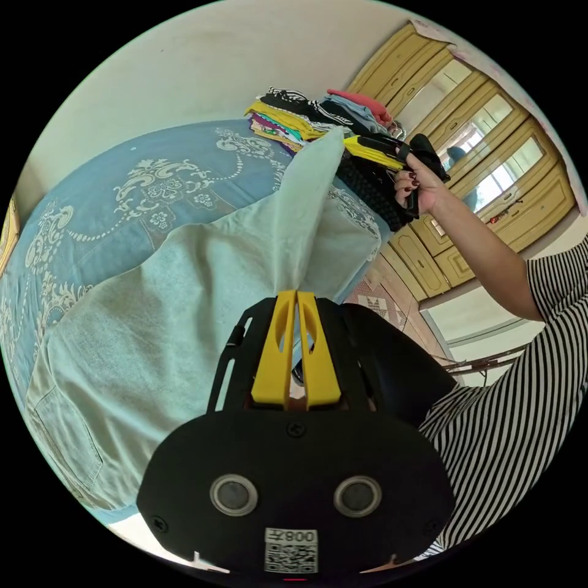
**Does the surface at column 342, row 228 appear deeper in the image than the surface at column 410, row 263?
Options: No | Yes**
No

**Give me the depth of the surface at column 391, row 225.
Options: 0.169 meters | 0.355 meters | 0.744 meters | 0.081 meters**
0.744 meters

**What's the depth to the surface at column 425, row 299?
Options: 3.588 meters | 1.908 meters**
1.908 meters

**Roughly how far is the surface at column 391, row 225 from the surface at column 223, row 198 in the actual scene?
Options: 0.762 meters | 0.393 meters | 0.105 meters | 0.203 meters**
0.762 meters

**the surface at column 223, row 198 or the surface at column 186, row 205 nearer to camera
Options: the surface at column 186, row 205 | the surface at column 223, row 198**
the surface at column 186, row 205

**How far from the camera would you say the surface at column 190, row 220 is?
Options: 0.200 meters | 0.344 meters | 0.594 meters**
0.344 meters

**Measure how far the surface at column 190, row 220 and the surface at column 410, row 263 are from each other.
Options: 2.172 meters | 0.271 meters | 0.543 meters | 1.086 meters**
2.172 meters

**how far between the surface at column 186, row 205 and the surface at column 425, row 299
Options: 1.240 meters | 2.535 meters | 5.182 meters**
2.535 meters

